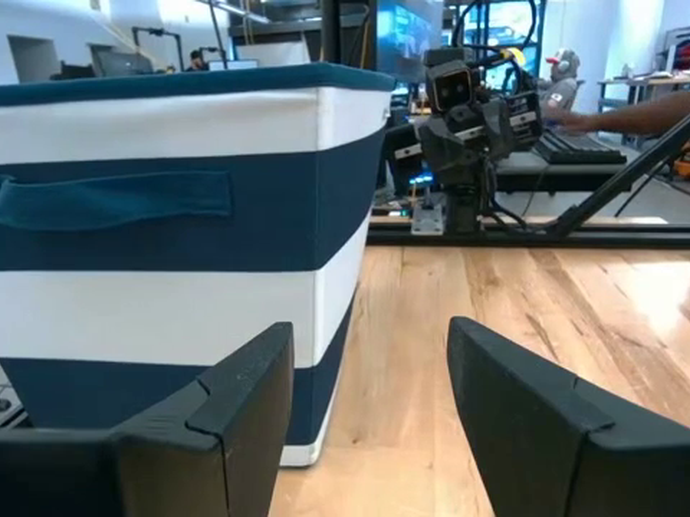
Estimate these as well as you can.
camera distance: the surface at x=413, y=463 less than the surface at x=298, y=117? Return a boolean.
False
What's the camera depth reading for the surface at x=58, y=114 in m?
The camera is 0.226 m from the surface at x=58, y=114.
distance camera the surface at x=511, y=134
(Unit: m)
Roughly 0.542 m from the viewpoint.
Looking at this photo, what's the depth of the surface at x=585, y=43 in m?
I'd say 4.279 m.
What's the distance from my viewpoint to the surface at x=124, y=279 in m?
0.269 m or so.
From where this photo was taken, how far away is the surface at x=131, y=207 in m?
It's roughly 0.244 m from the lens.
